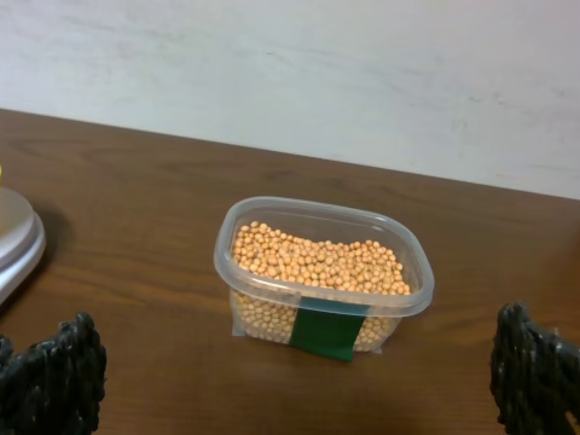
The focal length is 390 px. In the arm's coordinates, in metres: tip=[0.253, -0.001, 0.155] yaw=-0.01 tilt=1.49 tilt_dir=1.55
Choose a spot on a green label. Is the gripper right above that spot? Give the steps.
Green label: at (330, 332)
Where the gripper would land: below the image
Offset right in the image ≈ 0.047 m
Offset up in the image ≈ 0.136 m
Image right, in the arm's axes = (cos(yaw), sin(yaw)) = (cos(-0.01), sin(-0.01)) = (1.000, -0.010)
Image up, in the arm's axes = (-sin(yaw), cos(yaw)) = (0.010, 1.000)
Move = offset right × image right + offset up × image up = 0.047 × (1.000, -0.010) + 0.136 × (0.010, 1.000) = (0.048, 0.136) m
New position = tip + move = (0.253, -0.001) + (0.048, 0.136) = (0.301, 0.135) m
Distance to move = √(0.048² + 0.136²) = 0.144 m
Lined up (within 0.02 m)? 0.144 ≥ 0.02, so no
